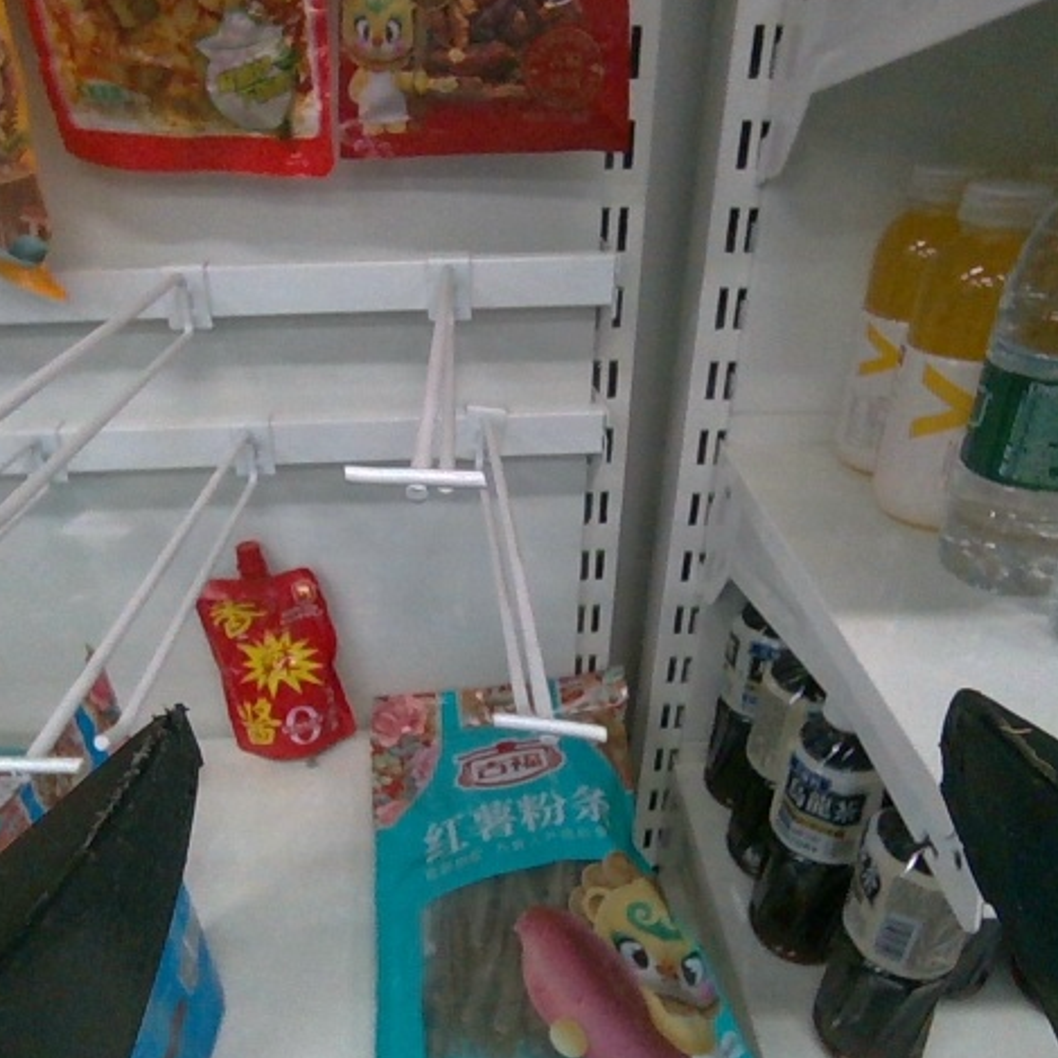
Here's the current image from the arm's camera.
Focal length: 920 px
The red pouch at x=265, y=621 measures 9 centimeters across.
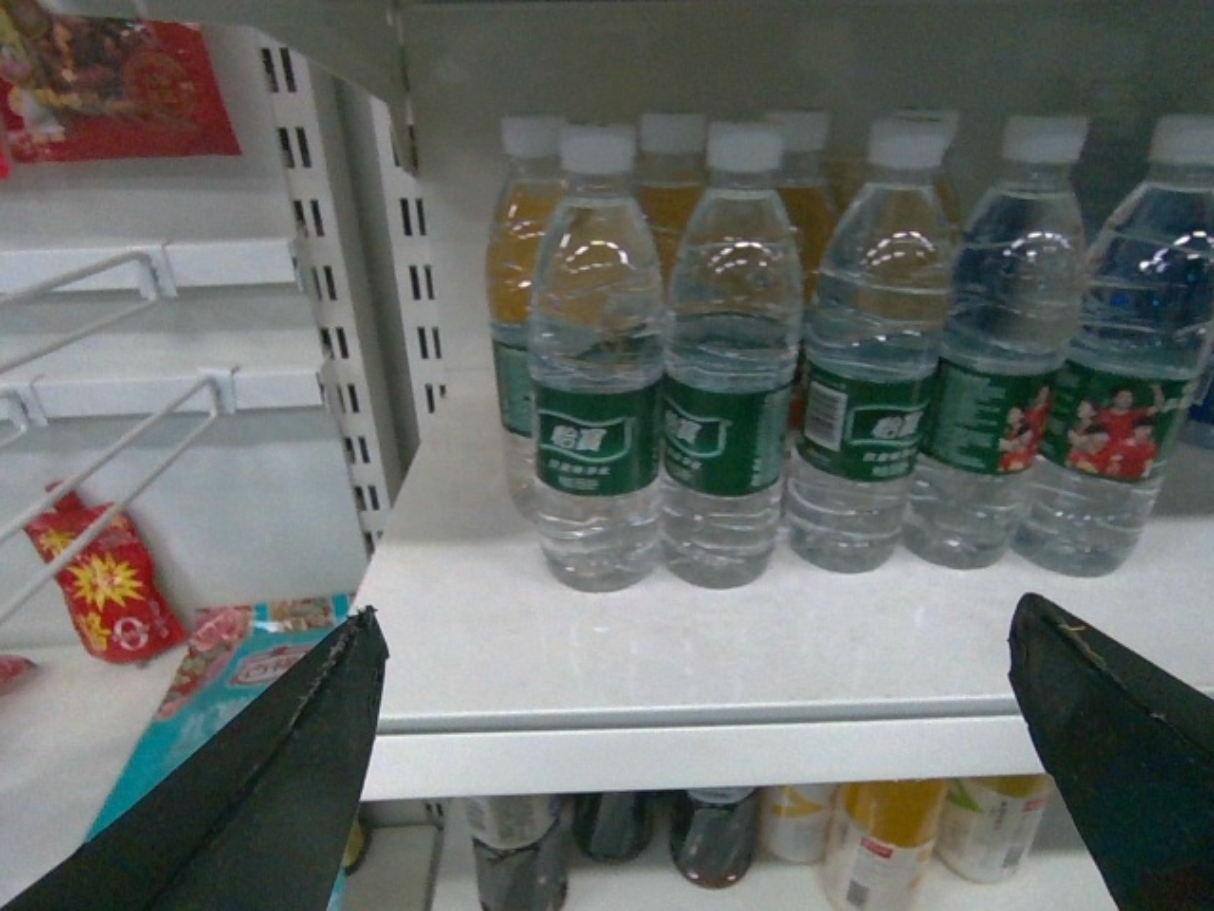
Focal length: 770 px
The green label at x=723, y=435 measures 6 centimeters across.
